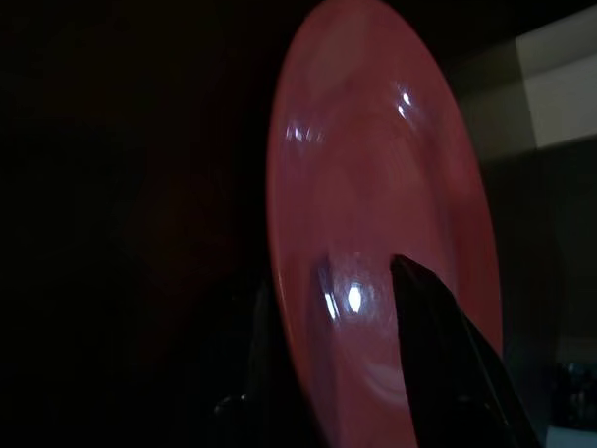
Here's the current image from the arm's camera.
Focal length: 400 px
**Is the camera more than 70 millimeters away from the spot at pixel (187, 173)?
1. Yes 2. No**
1

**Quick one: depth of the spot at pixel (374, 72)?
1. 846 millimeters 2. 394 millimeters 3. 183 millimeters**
3

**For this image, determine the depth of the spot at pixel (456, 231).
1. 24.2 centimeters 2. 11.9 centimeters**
1

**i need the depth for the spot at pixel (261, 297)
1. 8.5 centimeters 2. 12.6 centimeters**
1

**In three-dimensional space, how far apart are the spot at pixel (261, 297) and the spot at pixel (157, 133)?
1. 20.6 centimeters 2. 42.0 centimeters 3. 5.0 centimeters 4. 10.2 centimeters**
3

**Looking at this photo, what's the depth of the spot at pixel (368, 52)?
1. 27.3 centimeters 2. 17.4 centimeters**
2

